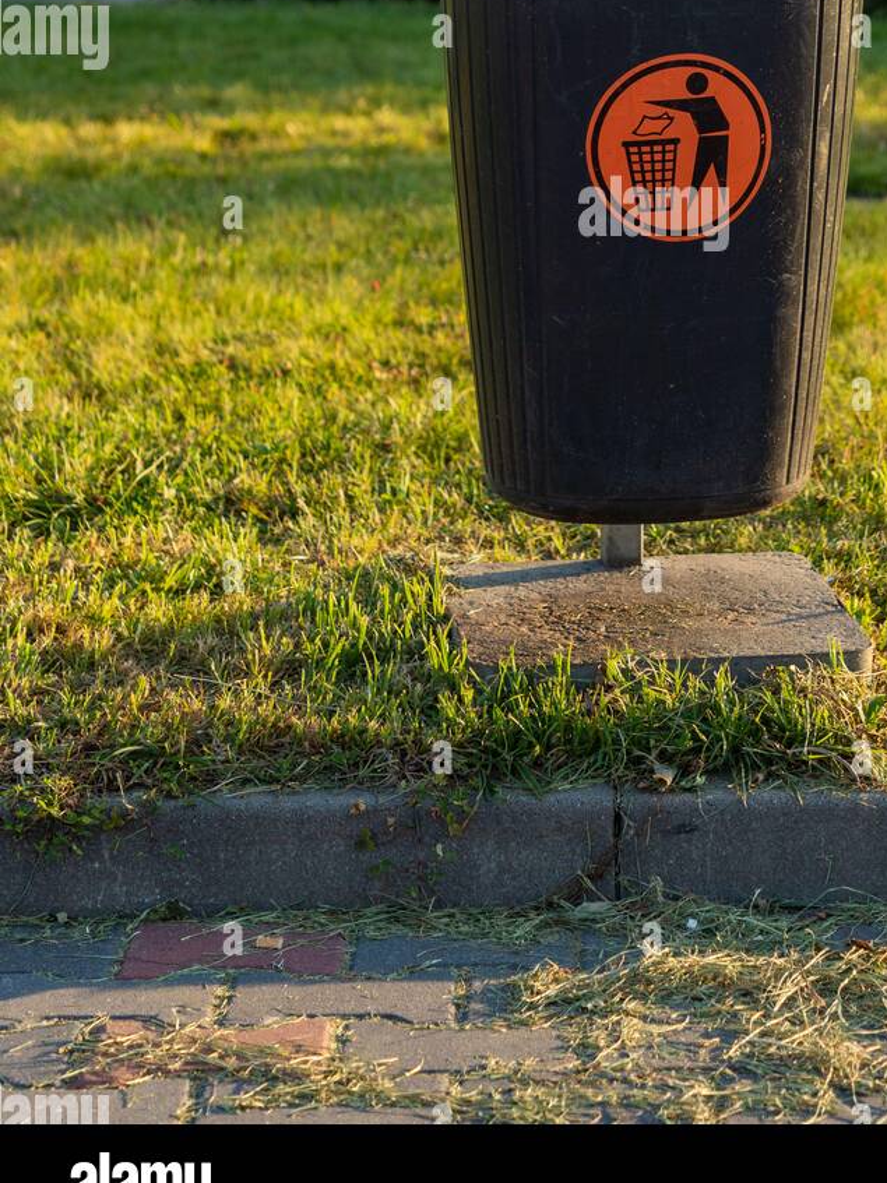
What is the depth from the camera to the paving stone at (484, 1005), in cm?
302.0
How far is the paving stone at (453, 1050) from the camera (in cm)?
287.9
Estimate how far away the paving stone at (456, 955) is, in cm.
317.0
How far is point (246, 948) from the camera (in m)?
3.184
